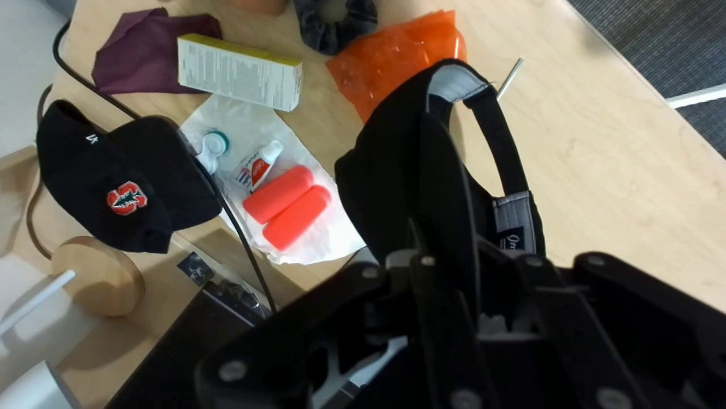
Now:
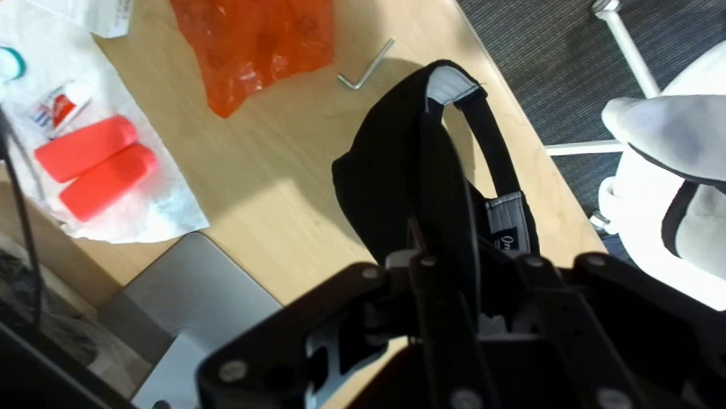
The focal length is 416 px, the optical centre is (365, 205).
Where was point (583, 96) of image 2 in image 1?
[709, 34]
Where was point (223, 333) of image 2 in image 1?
hidden
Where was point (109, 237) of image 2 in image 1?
[301, 260]
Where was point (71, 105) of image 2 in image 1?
[266, 165]
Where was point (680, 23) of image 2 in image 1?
out of view
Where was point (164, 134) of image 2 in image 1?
[333, 173]
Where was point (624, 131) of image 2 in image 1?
out of view
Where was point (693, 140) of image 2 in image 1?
out of view
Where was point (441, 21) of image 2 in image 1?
[566, 33]
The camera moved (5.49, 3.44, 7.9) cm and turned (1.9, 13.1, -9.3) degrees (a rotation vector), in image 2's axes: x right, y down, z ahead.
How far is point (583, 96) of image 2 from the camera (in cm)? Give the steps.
Match in image 1: (709, 34)
Lens distortion: small
Corrected for the turn = (709, 34) rotated by (-1.9, -13.1, 9.3) degrees = (588, 115)
Disparity in y = 115 - 96 = 19 px
Pixels from centre = 115 - 205 = -90 px
Depth = (focal length · move down - pixels from centre · move ahead) / disparity = (416 · 3.44 - (-90) · 7.9) / 19 = (1431.04 - (-711)) / 19 = 2142.04 / 19 = 112.7 cm
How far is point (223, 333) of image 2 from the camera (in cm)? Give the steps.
Match in image 1: hidden, so can't triangulate
Depth by eye ≈ 53.7 cm
